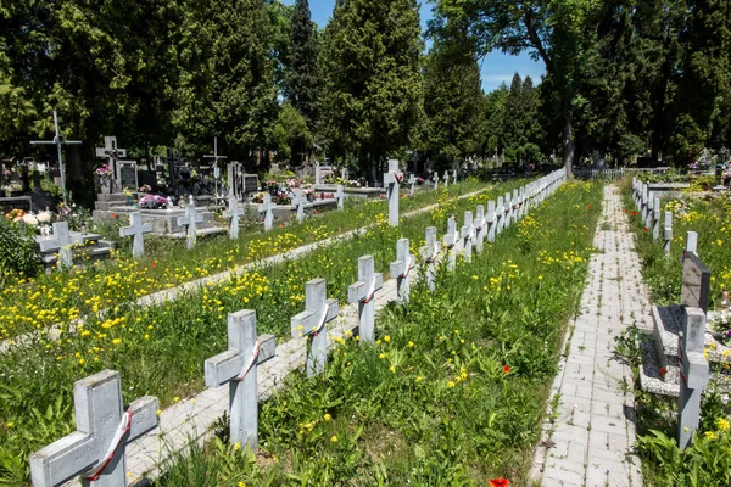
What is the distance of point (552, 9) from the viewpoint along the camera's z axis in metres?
27.2

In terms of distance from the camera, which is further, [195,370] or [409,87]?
[409,87]

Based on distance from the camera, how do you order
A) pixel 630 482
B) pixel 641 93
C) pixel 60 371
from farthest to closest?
pixel 641 93 → pixel 60 371 → pixel 630 482

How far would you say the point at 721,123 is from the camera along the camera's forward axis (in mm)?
42219

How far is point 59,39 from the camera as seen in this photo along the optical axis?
18.1m

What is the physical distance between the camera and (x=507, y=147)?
6128cm

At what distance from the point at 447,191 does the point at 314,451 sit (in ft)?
68.1

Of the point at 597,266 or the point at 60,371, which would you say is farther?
the point at 597,266

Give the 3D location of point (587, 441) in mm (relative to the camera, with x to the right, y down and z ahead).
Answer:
(1675, 1491, 3988)

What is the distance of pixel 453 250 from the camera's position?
8492 mm

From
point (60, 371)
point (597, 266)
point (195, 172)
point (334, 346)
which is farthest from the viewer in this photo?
point (195, 172)

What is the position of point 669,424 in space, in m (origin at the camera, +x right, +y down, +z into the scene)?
(2.37, 1.41, 4.12)

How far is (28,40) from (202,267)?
14158 millimetres

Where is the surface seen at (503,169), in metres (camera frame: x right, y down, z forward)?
(13.01, -6.94, 49.81)

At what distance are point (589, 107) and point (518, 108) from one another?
32358 mm

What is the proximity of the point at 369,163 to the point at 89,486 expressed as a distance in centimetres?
2976

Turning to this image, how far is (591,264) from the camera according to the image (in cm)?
1014

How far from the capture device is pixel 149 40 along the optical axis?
2056 cm

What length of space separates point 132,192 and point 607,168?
32.2m

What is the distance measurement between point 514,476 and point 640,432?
4.19ft

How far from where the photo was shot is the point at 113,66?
61.5ft

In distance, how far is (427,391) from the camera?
434 cm
